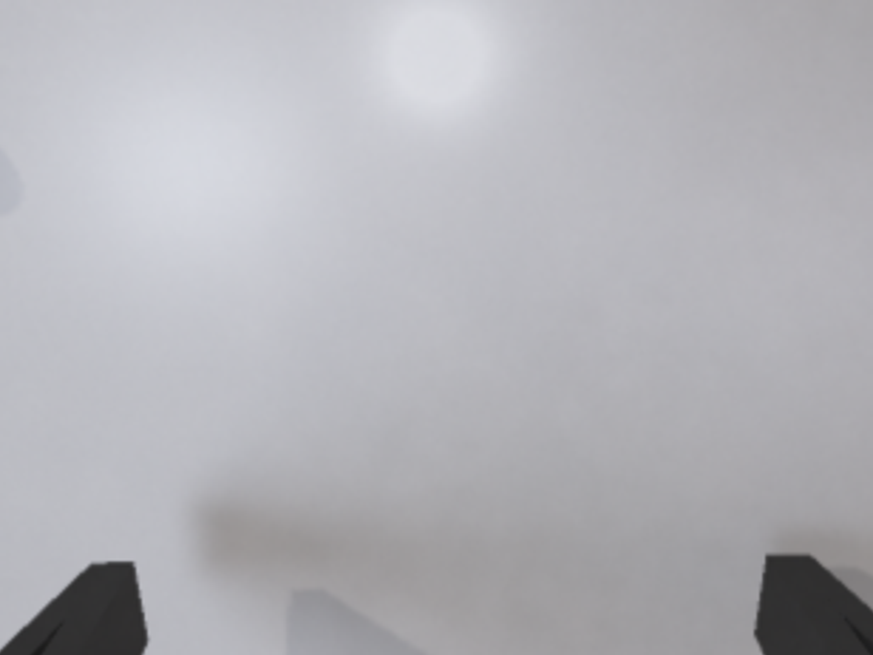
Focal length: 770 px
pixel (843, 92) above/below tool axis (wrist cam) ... up 5.5 cm
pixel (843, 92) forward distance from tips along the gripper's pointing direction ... 1.0 cm
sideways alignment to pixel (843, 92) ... right 4.0 cm
